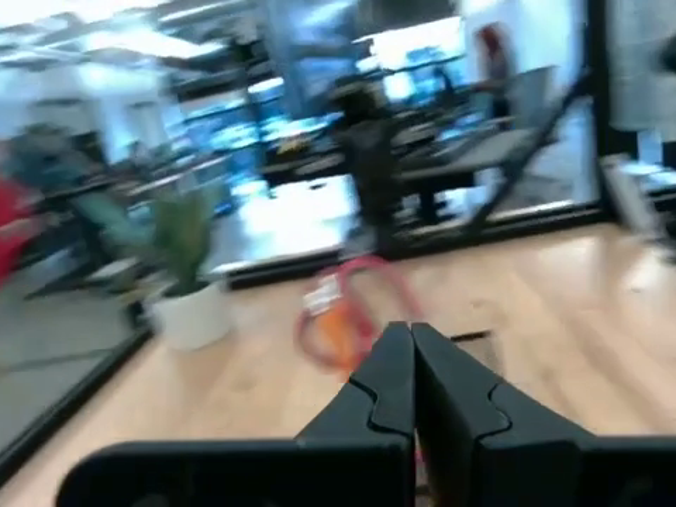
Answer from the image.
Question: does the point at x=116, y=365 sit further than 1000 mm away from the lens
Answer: no

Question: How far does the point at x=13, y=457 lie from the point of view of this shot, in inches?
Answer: 17.5 in

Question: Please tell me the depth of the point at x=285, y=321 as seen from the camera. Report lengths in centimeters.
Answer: 64.0 cm

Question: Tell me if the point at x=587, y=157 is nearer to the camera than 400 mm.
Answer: no

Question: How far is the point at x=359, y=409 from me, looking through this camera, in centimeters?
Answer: 6.5 cm

